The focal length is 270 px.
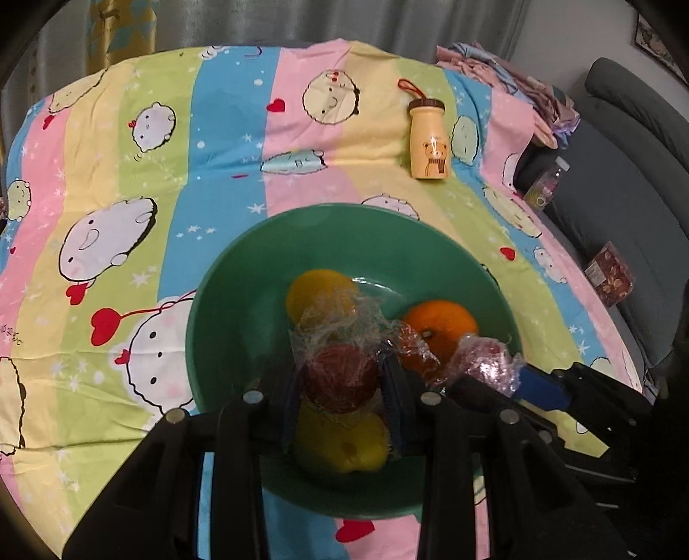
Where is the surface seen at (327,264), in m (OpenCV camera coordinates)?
(-0.016, -0.014, 0.223)

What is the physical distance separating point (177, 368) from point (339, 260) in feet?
0.535

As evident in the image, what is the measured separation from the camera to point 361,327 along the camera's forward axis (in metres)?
0.115

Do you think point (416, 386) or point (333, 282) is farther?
point (333, 282)

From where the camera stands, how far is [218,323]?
0.475ft

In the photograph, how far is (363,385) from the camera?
3.89 inches

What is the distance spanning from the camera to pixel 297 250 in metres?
0.201

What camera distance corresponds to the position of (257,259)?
17.7cm

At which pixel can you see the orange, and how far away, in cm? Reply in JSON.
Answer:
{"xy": [444, 323], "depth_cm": 17.2}

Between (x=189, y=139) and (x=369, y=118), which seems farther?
(x=369, y=118)

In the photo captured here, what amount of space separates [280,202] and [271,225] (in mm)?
144

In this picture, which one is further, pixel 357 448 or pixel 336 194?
pixel 336 194

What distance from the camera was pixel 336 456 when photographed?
113mm

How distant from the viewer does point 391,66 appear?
1.132 feet

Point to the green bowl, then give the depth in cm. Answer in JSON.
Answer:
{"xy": [241, 310], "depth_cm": 17.3}

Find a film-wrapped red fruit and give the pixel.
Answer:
(340,375)

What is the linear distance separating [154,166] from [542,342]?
1.918ft

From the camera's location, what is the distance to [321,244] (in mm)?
211

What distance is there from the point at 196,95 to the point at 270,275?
31.5cm

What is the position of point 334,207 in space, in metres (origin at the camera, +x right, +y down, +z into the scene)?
(-0.009, -0.057, 0.198)
